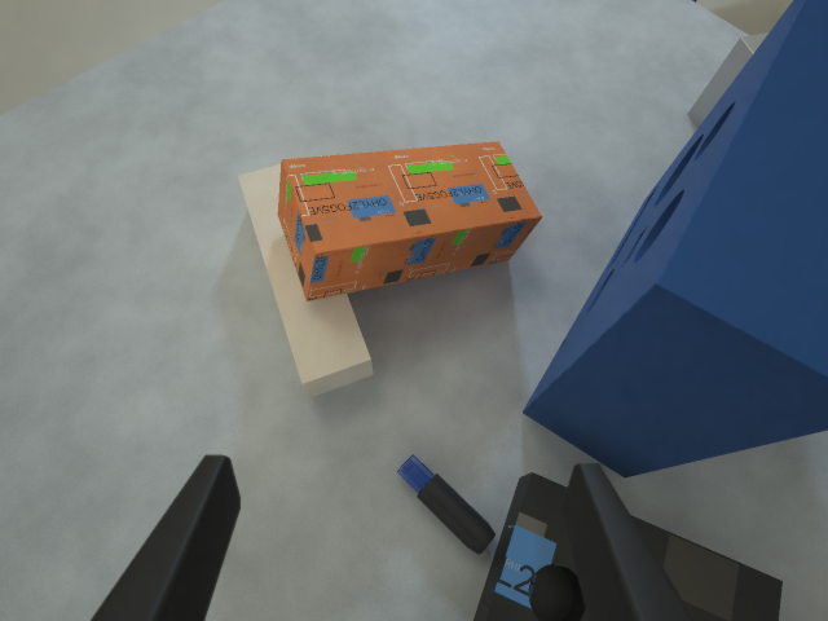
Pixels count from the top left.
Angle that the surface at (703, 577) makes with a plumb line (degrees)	90
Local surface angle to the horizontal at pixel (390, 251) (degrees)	90
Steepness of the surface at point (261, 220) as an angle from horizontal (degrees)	0
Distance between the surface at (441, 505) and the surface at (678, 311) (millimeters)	154
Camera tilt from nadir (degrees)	24
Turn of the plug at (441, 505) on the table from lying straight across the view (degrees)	43
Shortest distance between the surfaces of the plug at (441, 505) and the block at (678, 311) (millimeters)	57
